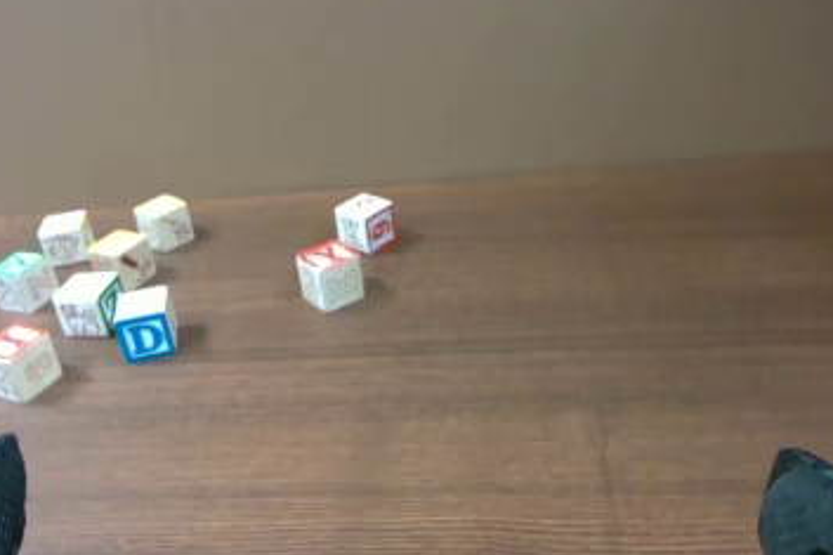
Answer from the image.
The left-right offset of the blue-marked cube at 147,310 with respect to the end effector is 143 mm to the left.
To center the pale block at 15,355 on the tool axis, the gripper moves 208 mm to the left and 176 mm down.
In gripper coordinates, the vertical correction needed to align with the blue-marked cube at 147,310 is 167 mm down.
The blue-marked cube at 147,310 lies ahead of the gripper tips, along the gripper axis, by 301 mm.
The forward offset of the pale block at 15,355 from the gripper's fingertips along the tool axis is 270 mm.
